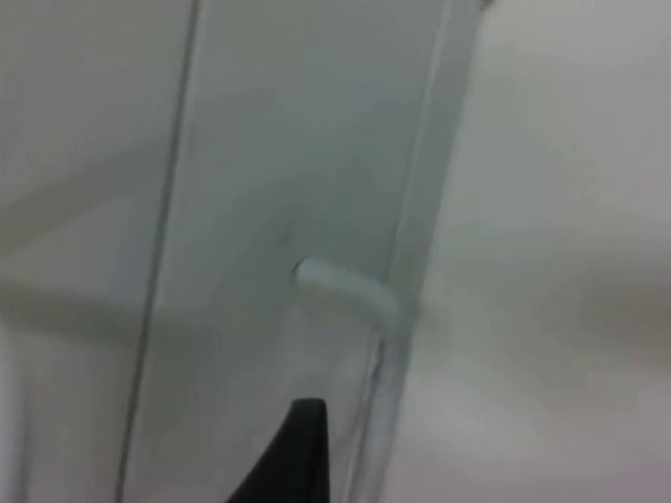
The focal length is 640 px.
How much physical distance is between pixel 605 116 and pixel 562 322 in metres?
0.05

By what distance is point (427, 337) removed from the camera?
0.19 meters

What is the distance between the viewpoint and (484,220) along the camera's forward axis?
17.7cm

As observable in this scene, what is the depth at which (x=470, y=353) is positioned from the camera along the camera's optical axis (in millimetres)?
180

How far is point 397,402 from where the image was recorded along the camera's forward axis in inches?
7.53

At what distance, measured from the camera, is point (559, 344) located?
0.17m

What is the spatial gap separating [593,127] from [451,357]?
0.07m

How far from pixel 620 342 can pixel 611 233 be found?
0.03 metres

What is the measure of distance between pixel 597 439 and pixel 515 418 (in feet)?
0.07

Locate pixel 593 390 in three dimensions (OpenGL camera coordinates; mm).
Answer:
(63, -31, -161)

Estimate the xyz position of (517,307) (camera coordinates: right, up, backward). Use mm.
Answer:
(47, -12, -172)

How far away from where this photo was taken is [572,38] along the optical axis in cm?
16.2

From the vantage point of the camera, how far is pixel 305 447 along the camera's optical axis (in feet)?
0.32

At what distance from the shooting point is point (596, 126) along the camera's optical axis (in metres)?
0.16

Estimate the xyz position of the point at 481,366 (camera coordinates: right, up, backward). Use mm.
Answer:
(39, -28, -178)

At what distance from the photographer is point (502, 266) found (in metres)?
0.17

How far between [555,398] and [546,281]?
3.0 centimetres
